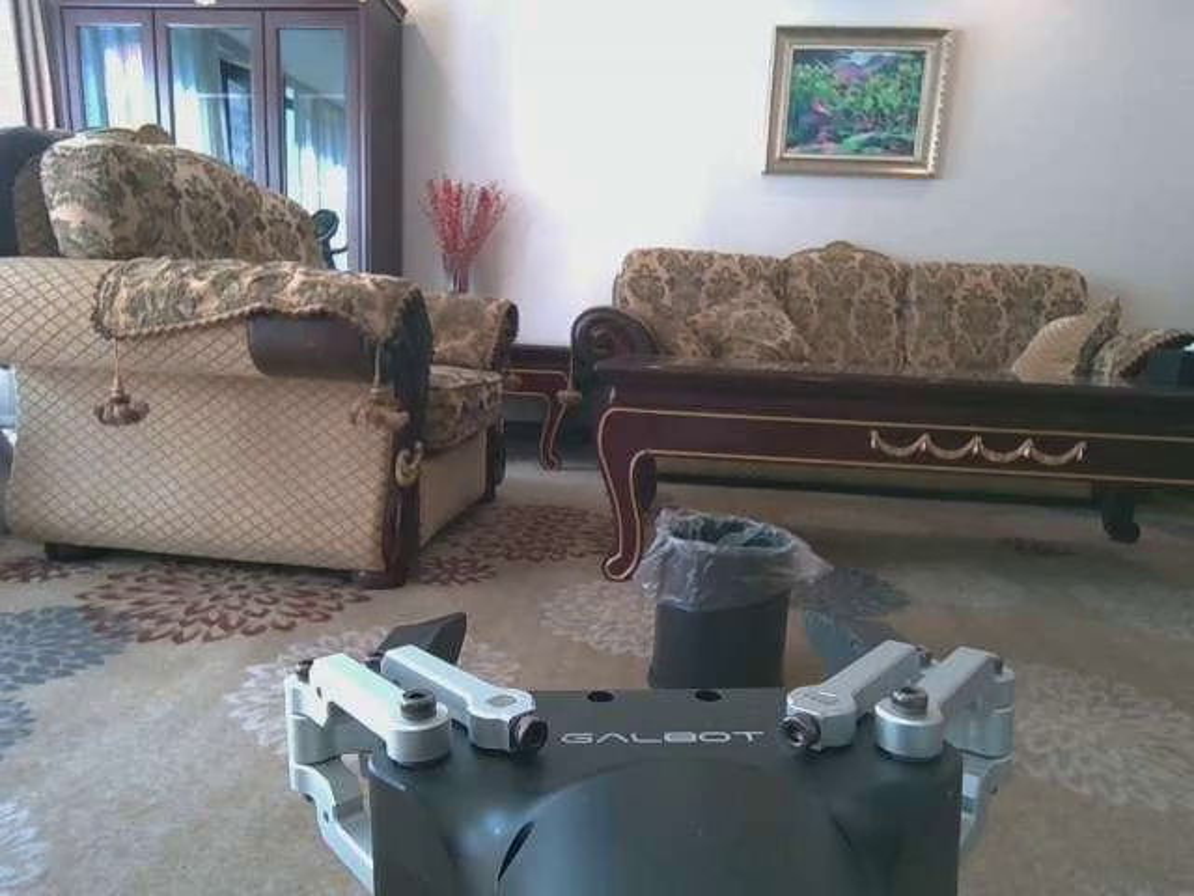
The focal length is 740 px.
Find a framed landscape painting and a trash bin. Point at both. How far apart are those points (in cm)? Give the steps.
Framed landscape painting: pixel (855, 92), depth ≈ 330.6 cm
Trash bin: pixel (719, 577), depth ≈ 108.4 cm
Gap across the image ≈ 208.6 cm
Depth gap = 330.6 − 108.4 = 222.2 cm
Total distance = √(gap across the image² + depth gap²) = √(208.6² + 222.2²) = 304.8 cm
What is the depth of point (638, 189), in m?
3.492
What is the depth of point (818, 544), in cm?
208.7
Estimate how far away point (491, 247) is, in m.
3.608
